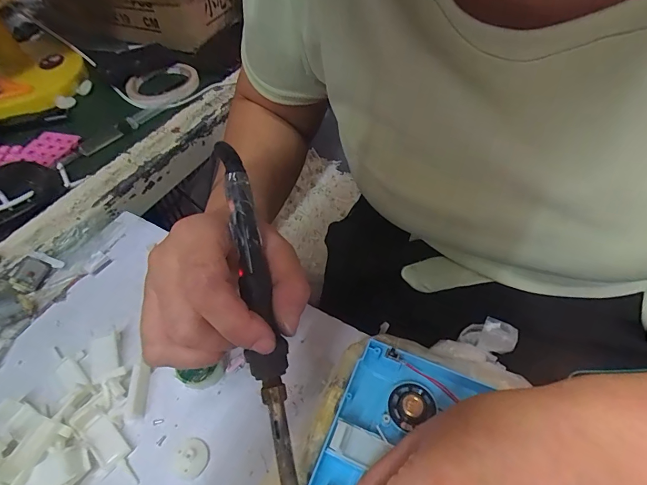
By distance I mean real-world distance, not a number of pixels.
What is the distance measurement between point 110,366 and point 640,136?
35.5cm

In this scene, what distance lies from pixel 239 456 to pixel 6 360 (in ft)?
0.66

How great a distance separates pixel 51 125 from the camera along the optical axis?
0.47 m

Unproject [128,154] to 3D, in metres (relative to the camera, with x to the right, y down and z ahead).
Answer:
(-0.220, -0.099, 0.430)

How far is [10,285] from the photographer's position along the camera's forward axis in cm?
32.9

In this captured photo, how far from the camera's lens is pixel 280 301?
201 mm

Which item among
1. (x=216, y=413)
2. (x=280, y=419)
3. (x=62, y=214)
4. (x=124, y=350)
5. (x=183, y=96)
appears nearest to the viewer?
(x=280, y=419)

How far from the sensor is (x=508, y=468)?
5.44 inches

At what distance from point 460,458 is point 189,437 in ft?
0.63

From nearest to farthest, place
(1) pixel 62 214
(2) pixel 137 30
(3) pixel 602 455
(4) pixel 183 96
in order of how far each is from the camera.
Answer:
(3) pixel 602 455
(1) pixel 62 214
(4) pixel 183 96
(2) pixel 137 30

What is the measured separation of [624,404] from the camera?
166 millimetres

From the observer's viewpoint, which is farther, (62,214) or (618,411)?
(62,214)

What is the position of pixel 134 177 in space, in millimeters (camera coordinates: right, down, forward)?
(-201, -70, 407)

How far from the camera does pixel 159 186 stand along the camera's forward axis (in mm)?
438

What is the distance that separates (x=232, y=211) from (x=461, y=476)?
162 millimetres

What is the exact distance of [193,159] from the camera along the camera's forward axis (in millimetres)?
469

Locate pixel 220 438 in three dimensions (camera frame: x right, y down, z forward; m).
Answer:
(-0.070, 0.132, 0.258)

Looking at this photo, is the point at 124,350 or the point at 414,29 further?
the point at 124,350

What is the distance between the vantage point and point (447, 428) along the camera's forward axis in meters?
0.15

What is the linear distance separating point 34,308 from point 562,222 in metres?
0.40

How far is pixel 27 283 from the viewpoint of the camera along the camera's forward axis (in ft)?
1.06

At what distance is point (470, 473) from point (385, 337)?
130mm
